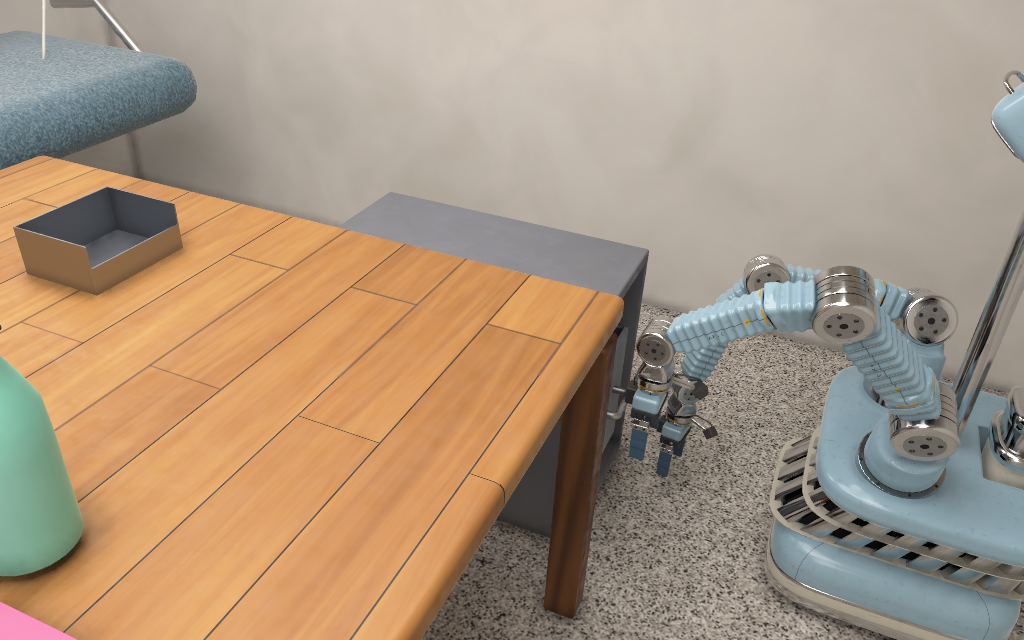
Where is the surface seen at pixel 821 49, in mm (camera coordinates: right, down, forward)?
(863, -754, 2281)

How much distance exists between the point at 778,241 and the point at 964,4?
0.81m

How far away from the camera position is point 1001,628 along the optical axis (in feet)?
5.32

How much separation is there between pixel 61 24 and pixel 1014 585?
3.48 meters

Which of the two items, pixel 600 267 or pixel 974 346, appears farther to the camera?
pixel 600 267

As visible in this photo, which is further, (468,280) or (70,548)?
(468,280)

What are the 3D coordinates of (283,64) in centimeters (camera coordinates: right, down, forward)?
(-84.6, -94.6, 302.7)

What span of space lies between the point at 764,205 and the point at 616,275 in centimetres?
97.9

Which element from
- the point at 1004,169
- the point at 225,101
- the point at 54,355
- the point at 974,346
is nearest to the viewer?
the point at 54,355

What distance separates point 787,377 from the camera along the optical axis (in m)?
2.54

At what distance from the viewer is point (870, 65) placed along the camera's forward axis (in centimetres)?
225.1

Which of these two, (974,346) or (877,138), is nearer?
(974,346)

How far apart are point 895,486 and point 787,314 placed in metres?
0.49

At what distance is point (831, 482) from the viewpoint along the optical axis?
160.6 centimetres

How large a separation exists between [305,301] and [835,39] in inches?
66.64

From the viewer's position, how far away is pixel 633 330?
201.4 centimetres

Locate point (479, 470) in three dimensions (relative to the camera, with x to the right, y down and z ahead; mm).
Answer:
(-41, 191, 1039)

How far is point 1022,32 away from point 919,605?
1454mm

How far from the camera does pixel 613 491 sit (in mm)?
2077

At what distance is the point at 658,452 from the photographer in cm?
221.2

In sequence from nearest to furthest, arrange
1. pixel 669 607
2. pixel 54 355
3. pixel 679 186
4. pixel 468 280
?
pixel 54 355, pixel 468 280, pixel 669 607, pixel 679 186

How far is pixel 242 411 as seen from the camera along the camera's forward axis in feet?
3.67

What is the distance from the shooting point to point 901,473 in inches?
59.60
